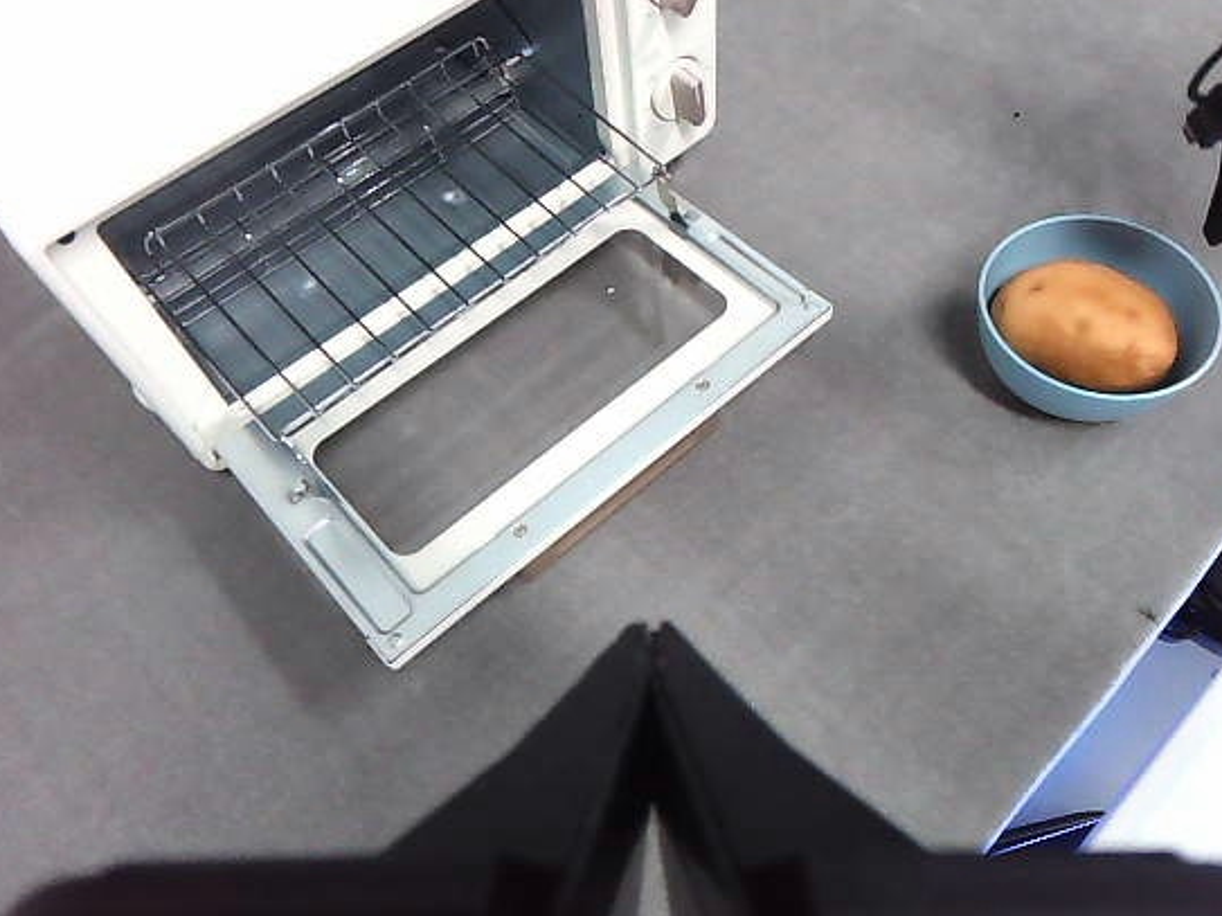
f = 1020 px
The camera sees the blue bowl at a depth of 22.2 in.
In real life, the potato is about 3.6 in long.
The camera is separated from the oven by 24.6 in.
